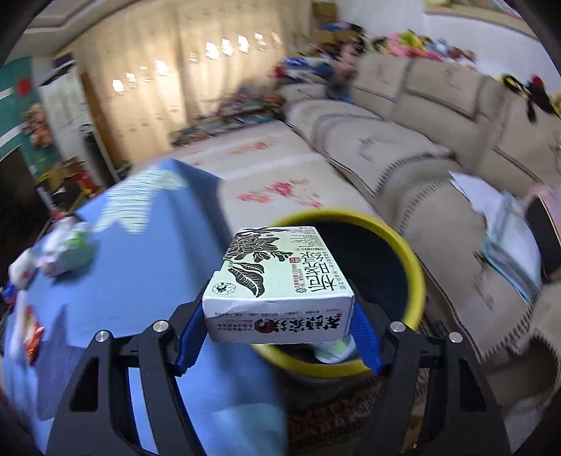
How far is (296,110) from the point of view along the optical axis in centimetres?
159.0

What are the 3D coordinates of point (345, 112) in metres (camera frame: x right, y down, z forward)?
(0.477, -0.834, 1.314)

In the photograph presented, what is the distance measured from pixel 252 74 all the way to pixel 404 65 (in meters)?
1.792

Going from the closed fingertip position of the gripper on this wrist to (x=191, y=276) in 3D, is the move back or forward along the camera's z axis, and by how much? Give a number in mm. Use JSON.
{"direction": "forward", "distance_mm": 82}

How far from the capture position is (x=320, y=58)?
63.92 inches

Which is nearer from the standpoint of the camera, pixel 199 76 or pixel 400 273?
pixel 400 273

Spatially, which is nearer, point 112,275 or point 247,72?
point 112,275

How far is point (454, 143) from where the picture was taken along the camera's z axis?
787 millimetres

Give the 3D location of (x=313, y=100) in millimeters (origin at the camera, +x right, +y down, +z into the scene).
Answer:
(293, -1085, 1557)

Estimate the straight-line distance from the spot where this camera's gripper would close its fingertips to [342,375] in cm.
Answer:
11.5

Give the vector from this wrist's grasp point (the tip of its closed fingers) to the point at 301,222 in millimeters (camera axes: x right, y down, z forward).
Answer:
(32, -47, 183)

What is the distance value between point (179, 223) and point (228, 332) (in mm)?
221

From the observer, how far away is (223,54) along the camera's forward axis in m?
1.830

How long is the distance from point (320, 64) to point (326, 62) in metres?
0.094

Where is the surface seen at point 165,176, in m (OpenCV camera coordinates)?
(-0.208, -0.098, 0.349)

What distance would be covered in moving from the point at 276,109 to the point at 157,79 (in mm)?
1515

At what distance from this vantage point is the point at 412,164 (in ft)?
2.380

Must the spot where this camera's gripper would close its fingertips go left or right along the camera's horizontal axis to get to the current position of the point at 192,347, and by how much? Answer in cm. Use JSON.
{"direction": "left", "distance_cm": 3.7}

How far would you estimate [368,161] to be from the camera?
865 millimetres

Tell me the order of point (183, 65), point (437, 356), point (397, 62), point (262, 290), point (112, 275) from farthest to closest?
point (183, 65), point (397, 62), point (112, 275), point (262, 290), point (437, 356)

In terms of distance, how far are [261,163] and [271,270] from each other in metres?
1.425

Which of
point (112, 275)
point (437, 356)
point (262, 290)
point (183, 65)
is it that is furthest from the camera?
point (183, 65)

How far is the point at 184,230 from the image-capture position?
0.274 m

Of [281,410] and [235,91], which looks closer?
[281,410]

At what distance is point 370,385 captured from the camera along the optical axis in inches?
23.14

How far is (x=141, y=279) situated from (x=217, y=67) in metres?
2.678

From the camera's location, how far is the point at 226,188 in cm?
128.0
